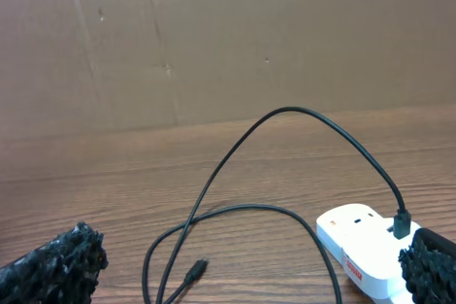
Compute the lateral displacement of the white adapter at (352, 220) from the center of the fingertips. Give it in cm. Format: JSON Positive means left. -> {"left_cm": -9.4}
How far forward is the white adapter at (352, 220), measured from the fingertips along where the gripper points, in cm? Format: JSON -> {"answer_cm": 17.7}
